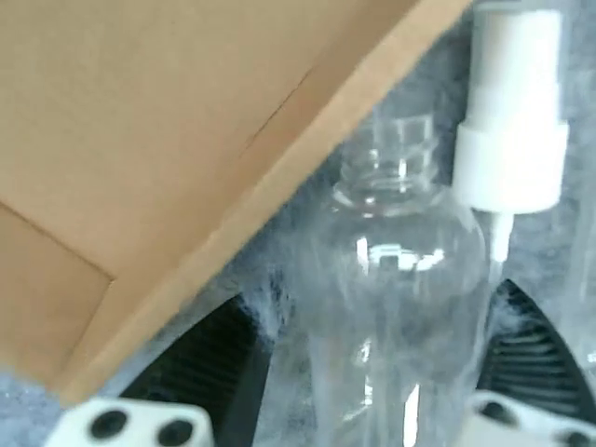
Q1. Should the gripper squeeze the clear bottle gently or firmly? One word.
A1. Gently

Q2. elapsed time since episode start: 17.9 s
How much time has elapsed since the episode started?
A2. 17.9 s have elapsed since the episode started.

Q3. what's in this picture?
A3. A gripper is reaching toward a clear plastic bottle, with a white spray pump top beside it and an open cardboard box on the left, all on a fuzzy grey surface.

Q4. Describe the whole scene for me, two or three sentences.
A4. The camera looks down at a fuzzy grey surface, with part of an open brown cardboard box filling the upper left. An uncapped transparent bottle sits between two black ribbed gripper fingers with white mounts. A white pump sprayer with a clear cover lies to the right of the bottle's neck.

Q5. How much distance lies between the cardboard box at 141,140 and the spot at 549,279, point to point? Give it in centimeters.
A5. 12 cm.

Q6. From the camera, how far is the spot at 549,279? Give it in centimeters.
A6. 12 cm.

